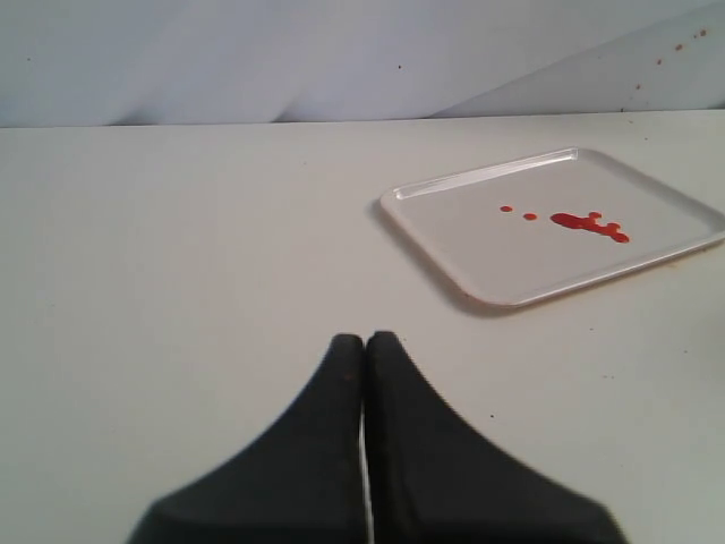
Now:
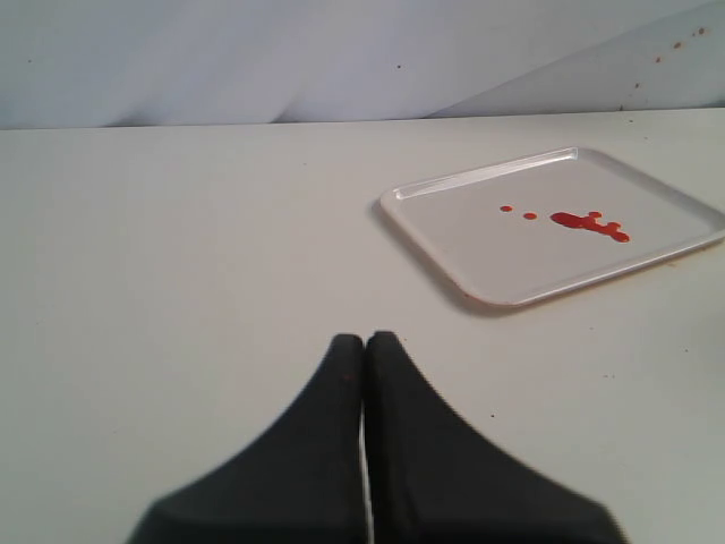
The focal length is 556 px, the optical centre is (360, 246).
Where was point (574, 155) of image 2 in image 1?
[575, 156]
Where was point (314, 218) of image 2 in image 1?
[314, 217]
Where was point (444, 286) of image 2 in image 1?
[444, 286]
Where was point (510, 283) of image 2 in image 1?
[510, 284]
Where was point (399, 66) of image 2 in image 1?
[399, 66]
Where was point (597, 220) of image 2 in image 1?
[597, 221]
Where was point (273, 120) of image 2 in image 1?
[274, 120]
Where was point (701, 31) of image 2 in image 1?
[703, 32]
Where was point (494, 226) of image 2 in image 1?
[494, 226]
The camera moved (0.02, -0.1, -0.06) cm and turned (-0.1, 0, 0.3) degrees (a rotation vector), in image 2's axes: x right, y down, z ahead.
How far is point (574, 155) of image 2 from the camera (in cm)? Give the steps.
In image 1: (575, 156)
Lens distortion: small
Without the rotation = (575, 156) rotated by (0.1, 0, -0.3) degrees = (575, 154)
Shift in x = 575 - 574 = 1 px, too small to triangulate
Depth by eye ~ 60.0 cm
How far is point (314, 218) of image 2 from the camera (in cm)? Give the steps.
In image 1: (314, 217)
Lens distortion: small
Without the rotation = (314, 217) rotated by (0.1, 0, -0.3) degrees = (314, 216)
Shift in y = 216 - 218 = -2 px, too small to triangulate
Depth by eye ~ 49.1 cm
